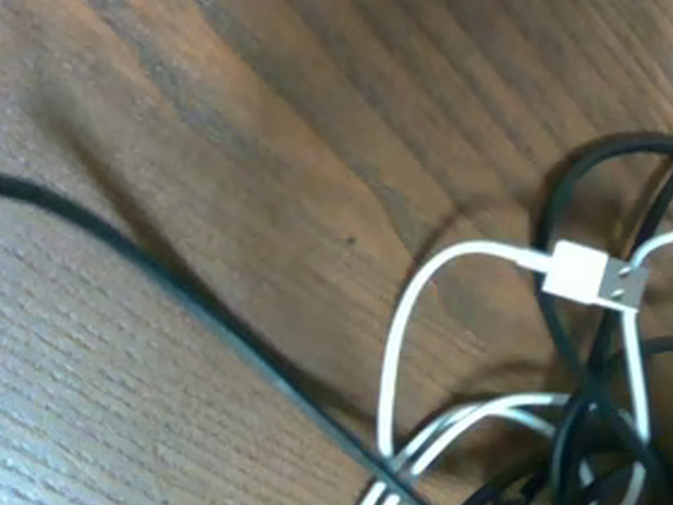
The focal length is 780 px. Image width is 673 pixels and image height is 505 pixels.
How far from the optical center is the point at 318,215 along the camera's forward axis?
0.669ft

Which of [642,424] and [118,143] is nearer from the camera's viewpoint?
[118,143]

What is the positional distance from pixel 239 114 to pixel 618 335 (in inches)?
5.00

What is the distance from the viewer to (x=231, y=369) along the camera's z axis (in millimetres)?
204

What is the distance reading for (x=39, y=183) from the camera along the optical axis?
0.615ft

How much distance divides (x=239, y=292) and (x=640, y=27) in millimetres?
137

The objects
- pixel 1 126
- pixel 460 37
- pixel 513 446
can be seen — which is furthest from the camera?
pixel 513 446

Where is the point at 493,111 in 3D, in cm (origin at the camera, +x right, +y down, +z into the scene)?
(4.3, -3.9, 21.2)

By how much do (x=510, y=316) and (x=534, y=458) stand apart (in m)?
0.05

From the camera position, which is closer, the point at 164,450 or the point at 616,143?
the point at 164,450

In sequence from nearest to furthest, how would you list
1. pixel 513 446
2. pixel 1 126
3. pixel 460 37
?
pixel 1 126
pixel 460 37
pixel 513 446

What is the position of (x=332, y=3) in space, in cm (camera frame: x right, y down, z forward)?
(0.0, -6.1, 19.8)

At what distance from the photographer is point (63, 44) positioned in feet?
0.61

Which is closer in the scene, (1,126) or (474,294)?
(1,126)

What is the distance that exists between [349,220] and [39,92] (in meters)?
0.07

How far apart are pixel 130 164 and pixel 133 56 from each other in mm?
24

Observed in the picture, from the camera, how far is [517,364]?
225 millimetres

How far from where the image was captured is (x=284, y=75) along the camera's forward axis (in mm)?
197

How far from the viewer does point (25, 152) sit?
0.19 m

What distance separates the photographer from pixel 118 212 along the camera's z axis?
19.2 centimetres

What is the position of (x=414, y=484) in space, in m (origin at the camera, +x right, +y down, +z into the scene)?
(0.023, 0.067, 0.222)

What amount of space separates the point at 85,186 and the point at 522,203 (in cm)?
11.1

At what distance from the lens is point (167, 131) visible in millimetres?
193
